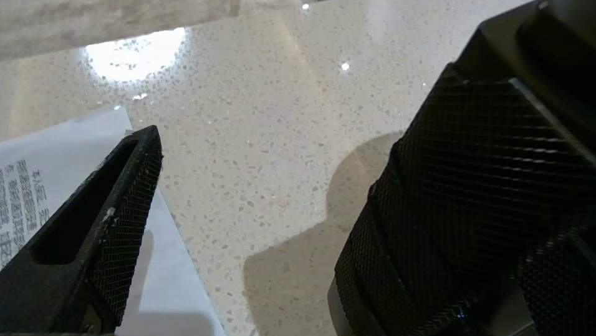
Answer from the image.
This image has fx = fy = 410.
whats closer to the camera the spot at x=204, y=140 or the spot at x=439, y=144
The spot at x=439, y=144.

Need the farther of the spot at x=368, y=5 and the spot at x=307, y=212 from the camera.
The spot at x=368, y=5.

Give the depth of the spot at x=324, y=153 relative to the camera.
27.3cm.

